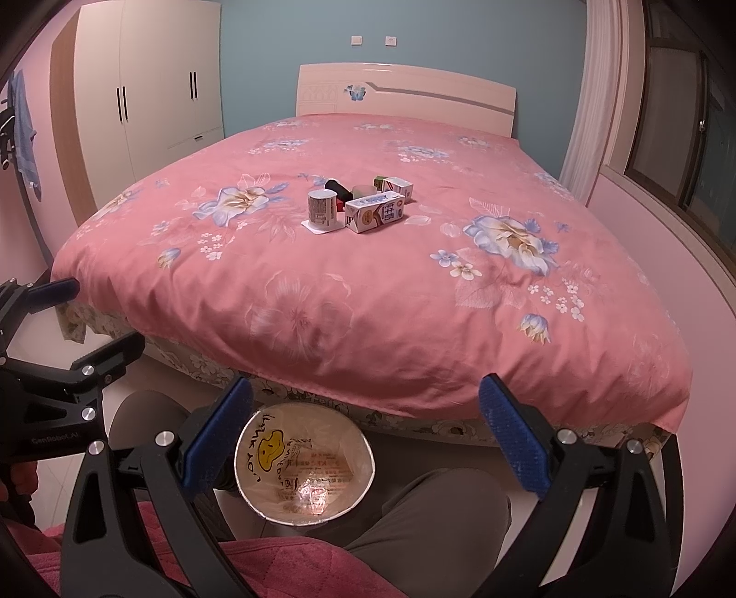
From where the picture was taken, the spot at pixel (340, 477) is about 63.0 centimeters away.
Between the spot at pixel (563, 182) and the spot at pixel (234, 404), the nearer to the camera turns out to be the spot at pixel (234, 404).
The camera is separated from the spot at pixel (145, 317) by 41.1 centimeters.
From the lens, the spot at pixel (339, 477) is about 63.0 centimeters away.
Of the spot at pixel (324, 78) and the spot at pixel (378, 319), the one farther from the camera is the spot at pixel (324, 78).
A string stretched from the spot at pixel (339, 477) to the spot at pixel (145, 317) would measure 59.2 centimeters.
